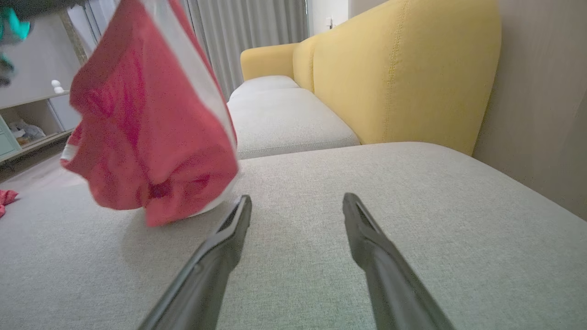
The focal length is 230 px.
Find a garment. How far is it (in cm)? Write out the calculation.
Pixel: (151, 137)
Opposite edges: (105, 30), (175, 220)
Size in pixels = sqrt((175 - 105)^2 + (220 - 30)^2) = 202 px
Real size ≈ 18.1 cm
Depth = focal length * real size / size in pixels = 230 * 18.1 / 202 = 20.6 cm
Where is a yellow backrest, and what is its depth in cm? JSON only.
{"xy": [413, 68], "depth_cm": 52.9}
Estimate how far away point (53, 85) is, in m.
2.209
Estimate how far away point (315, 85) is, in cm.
148.6
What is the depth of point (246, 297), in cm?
19.9
